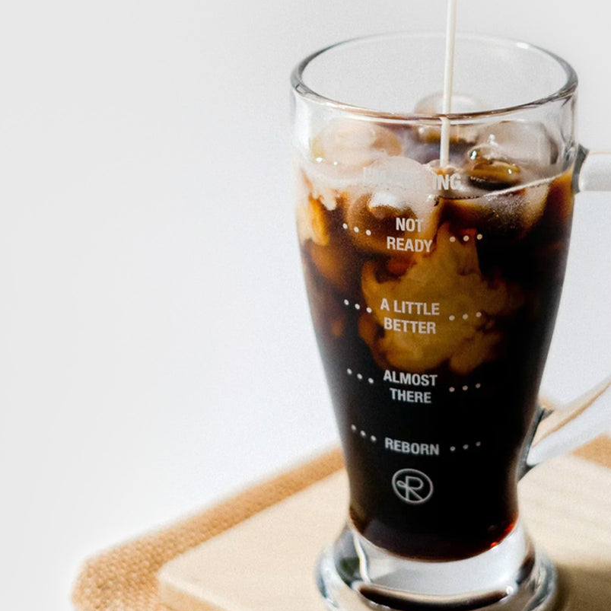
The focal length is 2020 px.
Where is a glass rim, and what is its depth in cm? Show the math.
Location: (425, 117)
Edge pixels: (291, 81), (576, 78)
Size in the image = sqrt((576 - 291)^2 + (81 - 78)^2) = 285 px
Real size ≈ 7.8 cm
Depth = focal length * real size / size in the image = 2020 * 7.8 / 285 = 55.3 cm
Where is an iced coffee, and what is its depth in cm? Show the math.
Location: (434, 316)
Edge pixels: (434, 118), (437, 559)
Size in the image = sqrt((437 - 434)^2 + (559 - 118)^2) = 441 px
Real size ≈ 12.2 cm
Depth = focal length * real size / size in the image = 2020 * 12.2 / 441 = 55.9 cm
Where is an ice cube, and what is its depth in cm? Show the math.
Location: (354, 143)
Edge pixels: (312, 145), (401, 141)
Size in the image = sqrt((401 - 312)^2 + (145 - 141)^2) = 89 px
Real size ≈ 2.4 cm
Depth = focal length * real size / size in the image = 2020 * 2.4 / 89 = 54.5 cm
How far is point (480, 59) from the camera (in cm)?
59.3
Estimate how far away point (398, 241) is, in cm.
54.2
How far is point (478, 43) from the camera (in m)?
0.593
